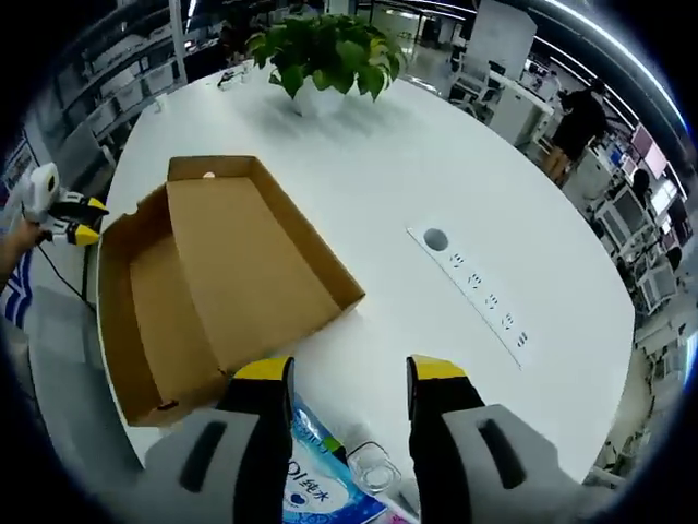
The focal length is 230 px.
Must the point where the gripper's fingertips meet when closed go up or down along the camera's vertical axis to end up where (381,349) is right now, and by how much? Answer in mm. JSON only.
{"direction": "down", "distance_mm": 53}

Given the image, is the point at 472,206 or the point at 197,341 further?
the point at 472,206

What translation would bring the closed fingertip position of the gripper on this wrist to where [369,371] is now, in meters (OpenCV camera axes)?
(0.010, 0.075, 0.111)

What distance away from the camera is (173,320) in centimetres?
24.1

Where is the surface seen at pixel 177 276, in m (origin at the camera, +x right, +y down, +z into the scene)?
(-0.260, 0.029, 0.273)

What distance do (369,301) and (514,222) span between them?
0.35 meters

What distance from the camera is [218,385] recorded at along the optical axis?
158mm

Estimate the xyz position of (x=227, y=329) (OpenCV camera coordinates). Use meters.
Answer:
(-0.109, 0.064, 0.177)

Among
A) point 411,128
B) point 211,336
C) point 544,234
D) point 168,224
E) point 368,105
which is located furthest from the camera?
point 368,105

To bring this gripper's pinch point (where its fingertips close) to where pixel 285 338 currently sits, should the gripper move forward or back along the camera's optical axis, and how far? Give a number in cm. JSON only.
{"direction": "forward", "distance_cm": 7.4}

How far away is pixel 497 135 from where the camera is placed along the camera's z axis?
23.12 inches

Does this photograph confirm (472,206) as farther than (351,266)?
Yes

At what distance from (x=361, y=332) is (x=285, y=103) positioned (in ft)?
2.20

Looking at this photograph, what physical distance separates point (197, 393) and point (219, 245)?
166 millimetres

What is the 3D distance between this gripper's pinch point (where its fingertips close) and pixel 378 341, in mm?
139

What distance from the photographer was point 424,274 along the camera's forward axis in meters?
0.31

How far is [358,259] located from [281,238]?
10.8 cm

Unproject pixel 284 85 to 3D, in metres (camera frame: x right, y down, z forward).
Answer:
(-0.131, -0.341, 0.348)

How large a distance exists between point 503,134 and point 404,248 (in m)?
2.88

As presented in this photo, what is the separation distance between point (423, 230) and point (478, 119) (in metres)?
3.11

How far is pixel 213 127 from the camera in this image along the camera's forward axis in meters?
0.50

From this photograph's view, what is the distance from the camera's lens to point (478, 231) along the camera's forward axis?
35.3 centimetres

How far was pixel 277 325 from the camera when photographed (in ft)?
0.68

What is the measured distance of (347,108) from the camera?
21.73 inches

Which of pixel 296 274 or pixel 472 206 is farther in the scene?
pixel 472 206

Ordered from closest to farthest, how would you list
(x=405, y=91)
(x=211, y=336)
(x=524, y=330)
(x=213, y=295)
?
(x=211, y=336) < (x=213, y=295) < (x=524, y=330) < (x=405, y=91)

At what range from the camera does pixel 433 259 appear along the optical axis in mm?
320
